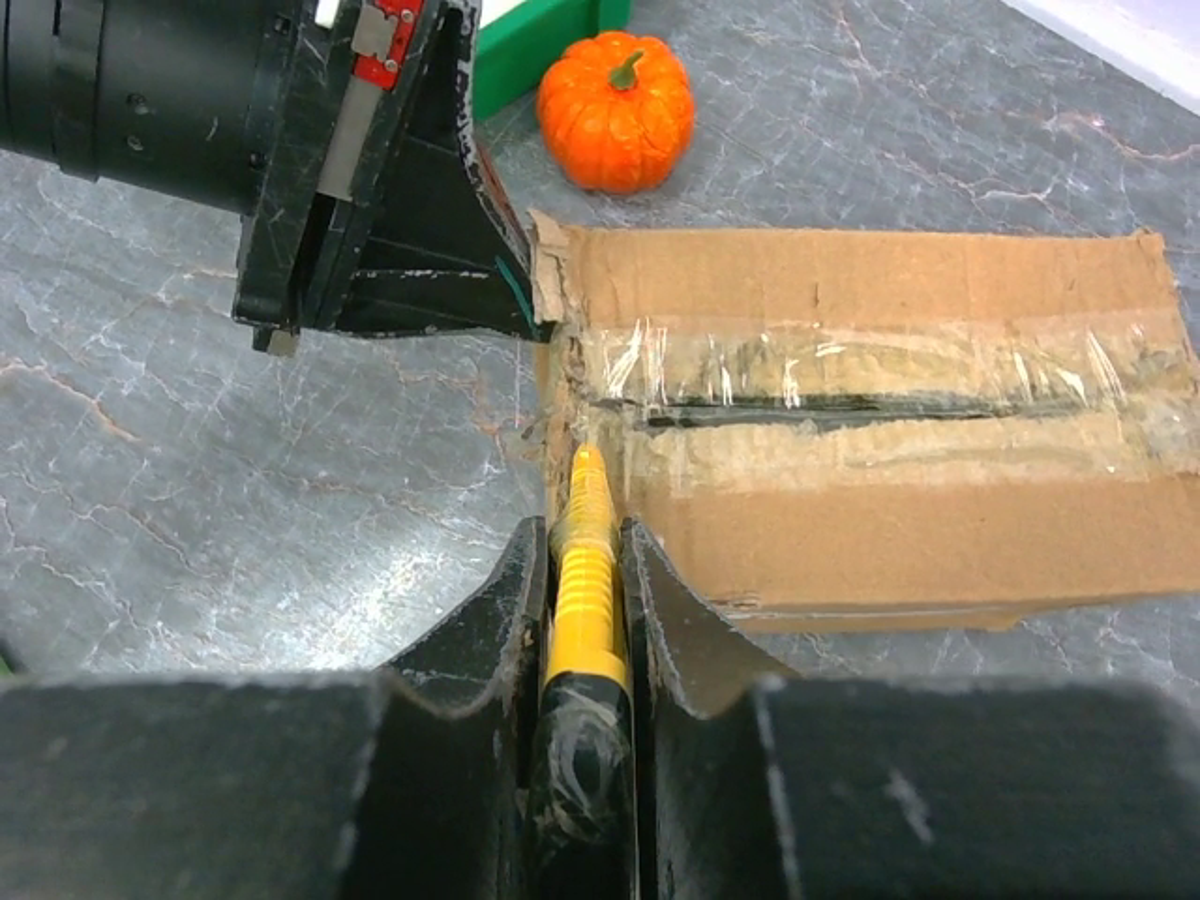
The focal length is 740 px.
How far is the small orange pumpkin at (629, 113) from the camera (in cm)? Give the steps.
Physical span: about 7.6 cm
Edges: (539, 113), (692, 113)
Span in the image = 692 - 539 = 153 px
Distance from the camera = focal length * physical span / span in the image = 740 * 7.6 / 153 = 36.8 cm
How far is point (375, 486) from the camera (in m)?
0.342
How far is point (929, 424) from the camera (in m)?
0.212
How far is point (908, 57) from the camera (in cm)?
42.6
